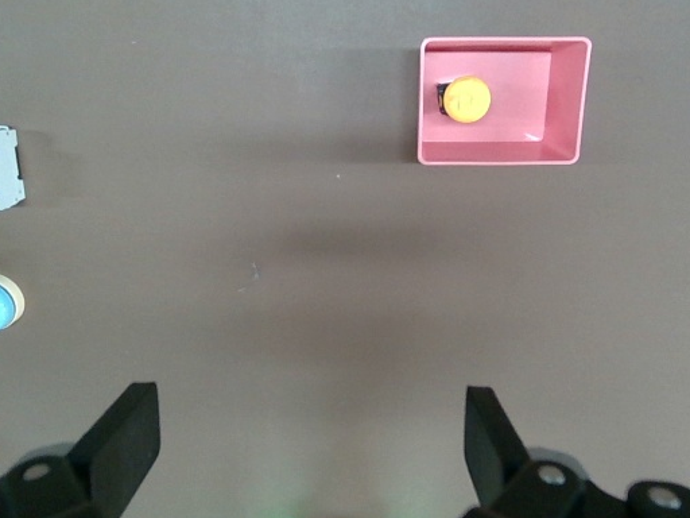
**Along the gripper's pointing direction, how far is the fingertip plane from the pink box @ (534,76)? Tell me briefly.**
About 366 mm along the axis.

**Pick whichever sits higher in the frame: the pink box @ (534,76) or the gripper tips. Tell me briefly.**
The pink box @ (534,76) is higher in the frame.

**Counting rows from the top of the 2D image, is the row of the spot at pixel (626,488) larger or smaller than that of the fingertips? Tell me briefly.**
The row number is larger for the spot at pixel (626,488).

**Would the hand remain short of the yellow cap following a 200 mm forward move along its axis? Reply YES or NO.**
YES

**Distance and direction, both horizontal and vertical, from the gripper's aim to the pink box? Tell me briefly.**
I'd say 195 mm right and 150 mm up.

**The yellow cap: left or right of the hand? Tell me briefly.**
For the yellow cap, it's right.

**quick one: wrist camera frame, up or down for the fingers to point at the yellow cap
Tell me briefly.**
I'd say up.

